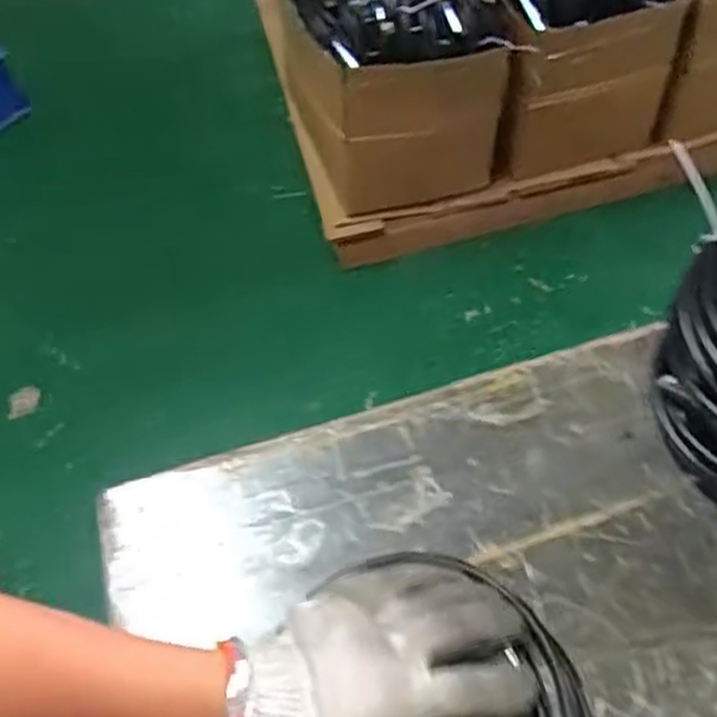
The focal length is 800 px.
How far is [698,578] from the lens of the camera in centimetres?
52.2

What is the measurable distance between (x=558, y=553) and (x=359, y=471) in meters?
0.144

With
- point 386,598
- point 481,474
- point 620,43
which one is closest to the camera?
point 386,598

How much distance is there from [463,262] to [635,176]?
385mm

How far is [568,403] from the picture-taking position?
1.940 feet

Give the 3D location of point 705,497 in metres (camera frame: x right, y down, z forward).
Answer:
(0.236, 0.094, 0.545)

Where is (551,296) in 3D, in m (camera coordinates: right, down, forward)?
(0.375, -0.121, 1.530)

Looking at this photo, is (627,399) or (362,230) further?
(362,230)

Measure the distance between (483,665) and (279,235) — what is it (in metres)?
1.470

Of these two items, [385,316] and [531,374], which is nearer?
[531,374]

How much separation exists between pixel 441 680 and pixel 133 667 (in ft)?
0.537

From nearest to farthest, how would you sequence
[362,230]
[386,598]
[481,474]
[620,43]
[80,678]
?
[80,678]
[386,598]
[481,474]
[620,43]
[362,230]

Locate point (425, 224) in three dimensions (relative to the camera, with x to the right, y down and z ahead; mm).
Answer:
(134, -266, 1566)

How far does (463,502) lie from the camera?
1.824ft

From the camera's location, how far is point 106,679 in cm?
40.7

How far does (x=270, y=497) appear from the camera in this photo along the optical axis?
566mm

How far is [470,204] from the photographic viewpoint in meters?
1.543

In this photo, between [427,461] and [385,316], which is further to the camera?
[385,316]

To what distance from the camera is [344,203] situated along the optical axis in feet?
4.915

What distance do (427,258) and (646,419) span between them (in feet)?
3.438

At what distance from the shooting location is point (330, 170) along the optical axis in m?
1.436

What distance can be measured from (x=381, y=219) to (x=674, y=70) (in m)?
0.597

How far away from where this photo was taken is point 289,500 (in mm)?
564
